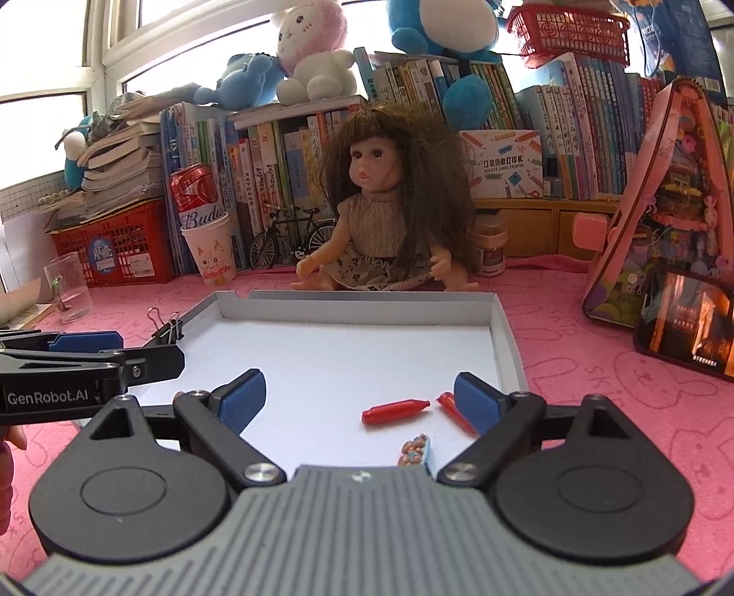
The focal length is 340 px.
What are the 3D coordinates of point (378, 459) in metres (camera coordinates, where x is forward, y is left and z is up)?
(0.186, -0.009, -0.099)

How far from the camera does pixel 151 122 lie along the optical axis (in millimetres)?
460

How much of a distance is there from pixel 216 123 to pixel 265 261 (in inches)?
9.75

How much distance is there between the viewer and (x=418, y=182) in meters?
0.35

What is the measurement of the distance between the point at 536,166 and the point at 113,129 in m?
0.83

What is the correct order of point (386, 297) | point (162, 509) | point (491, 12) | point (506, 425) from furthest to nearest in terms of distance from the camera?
point (491, 12) > point (386, 297) > point (506, 425) > point (162, 509)

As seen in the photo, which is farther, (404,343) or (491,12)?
(491,12)

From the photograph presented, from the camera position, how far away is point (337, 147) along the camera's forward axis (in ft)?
1.27

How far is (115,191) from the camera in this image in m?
0.48

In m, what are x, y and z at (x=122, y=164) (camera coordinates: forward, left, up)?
(0.463, 0.425, 0.226)

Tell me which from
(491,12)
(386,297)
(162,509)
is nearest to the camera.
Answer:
(162,509)

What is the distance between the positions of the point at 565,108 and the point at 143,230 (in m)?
0.71

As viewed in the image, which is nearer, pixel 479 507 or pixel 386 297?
pixel 479 507

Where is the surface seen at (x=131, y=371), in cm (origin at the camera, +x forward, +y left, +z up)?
(13.3, 11.0, -3.7)

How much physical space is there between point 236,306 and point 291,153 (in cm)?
27.3

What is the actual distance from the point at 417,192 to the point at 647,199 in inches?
9.45

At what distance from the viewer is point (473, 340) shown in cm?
28.8

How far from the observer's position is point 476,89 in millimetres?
391

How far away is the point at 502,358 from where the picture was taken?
0.804 feet

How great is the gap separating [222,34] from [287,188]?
1.533ft

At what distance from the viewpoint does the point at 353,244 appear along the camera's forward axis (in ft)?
1.44

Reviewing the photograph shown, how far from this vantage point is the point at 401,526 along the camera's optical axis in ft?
0.14

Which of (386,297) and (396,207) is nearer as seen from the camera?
(386,297)
